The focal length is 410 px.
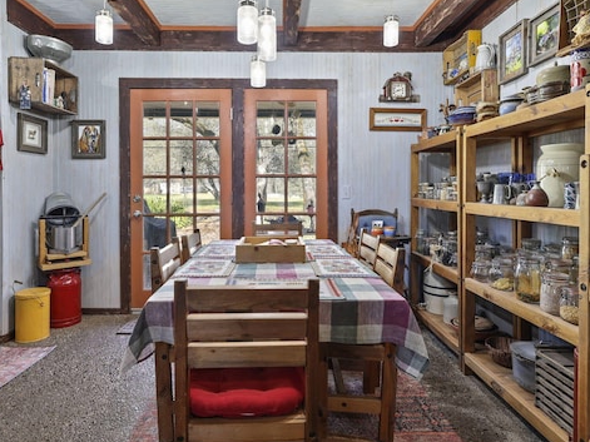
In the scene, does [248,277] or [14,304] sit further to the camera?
[14,304]

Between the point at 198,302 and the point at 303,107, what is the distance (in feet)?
9.98

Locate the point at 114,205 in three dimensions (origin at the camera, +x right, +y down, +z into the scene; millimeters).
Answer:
(-1706, -145, 3859)

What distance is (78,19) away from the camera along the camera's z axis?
357 centimetres

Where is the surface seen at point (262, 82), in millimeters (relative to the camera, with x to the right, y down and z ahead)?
(-250, -1059, 3097)

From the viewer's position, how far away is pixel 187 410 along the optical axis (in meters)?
1.31

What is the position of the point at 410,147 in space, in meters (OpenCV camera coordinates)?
(1.10, -0.71, 3.97)

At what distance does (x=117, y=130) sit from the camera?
3.82 m

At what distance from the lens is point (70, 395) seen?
2354 millimetres

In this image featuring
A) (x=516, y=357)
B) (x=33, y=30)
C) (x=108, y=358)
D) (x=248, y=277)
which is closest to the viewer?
(x=248, y=277)

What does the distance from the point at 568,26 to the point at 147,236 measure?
11.5ft

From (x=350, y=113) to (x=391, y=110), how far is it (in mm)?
396

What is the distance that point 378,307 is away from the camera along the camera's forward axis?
1.60m

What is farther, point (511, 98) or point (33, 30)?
point (33, 30)

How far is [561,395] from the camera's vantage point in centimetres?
186

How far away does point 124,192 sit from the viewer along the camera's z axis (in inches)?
151

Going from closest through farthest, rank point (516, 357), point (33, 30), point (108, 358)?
point (516, 357), point (108, 358), point (33, 30)

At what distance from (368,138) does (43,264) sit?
3.08 m

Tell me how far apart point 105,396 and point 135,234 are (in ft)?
6.01

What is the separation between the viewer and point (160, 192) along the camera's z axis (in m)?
3.92

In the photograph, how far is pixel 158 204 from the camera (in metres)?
3.93

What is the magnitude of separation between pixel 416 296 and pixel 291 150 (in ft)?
5.81

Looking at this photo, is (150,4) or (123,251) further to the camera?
(123,251)
